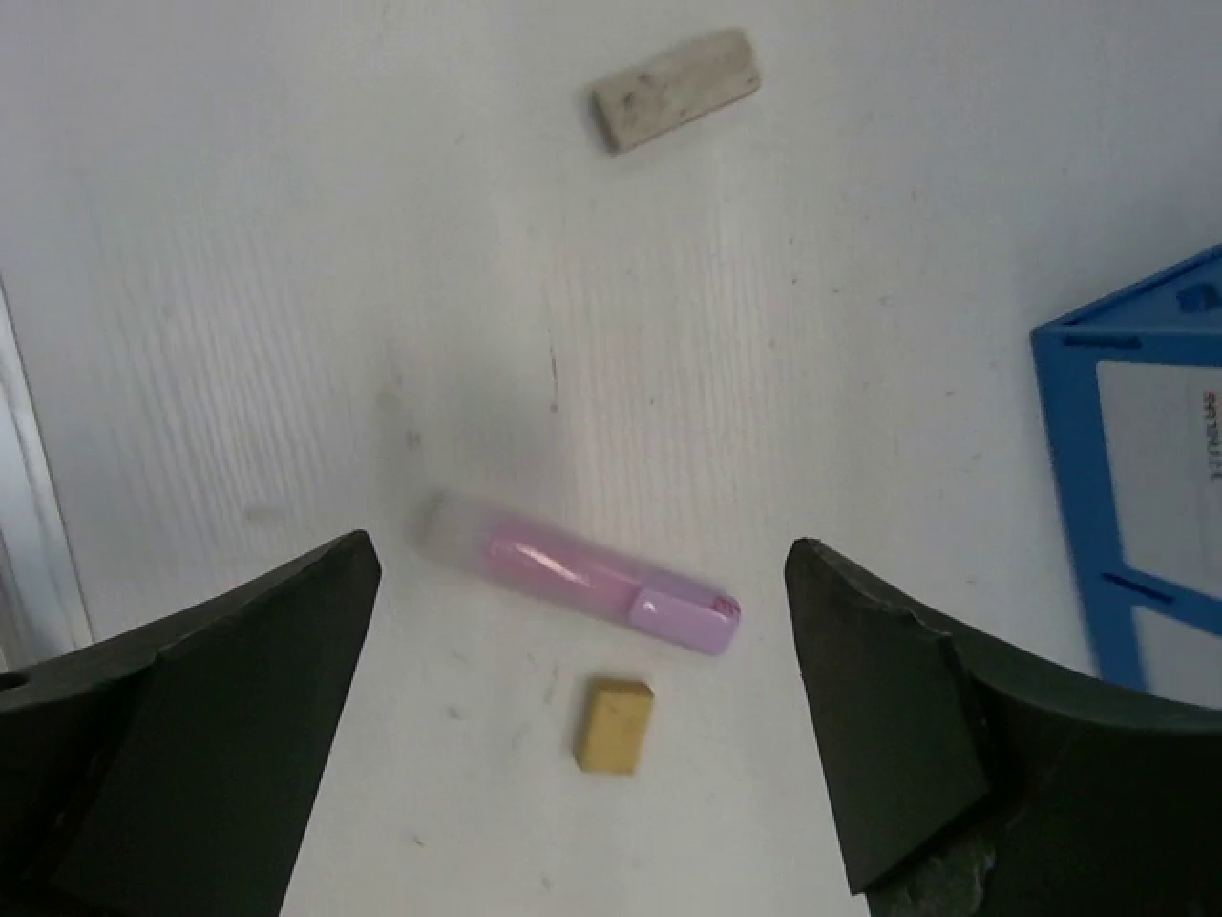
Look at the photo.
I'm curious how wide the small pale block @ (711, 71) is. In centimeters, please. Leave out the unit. 2.2
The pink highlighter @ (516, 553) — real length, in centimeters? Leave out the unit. 12.4
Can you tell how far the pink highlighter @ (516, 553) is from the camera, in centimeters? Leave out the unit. 26.3
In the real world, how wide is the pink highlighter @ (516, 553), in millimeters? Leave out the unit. 24
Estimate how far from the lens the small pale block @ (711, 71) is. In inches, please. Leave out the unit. 9.5
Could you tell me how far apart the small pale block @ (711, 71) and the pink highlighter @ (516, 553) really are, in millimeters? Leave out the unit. 173
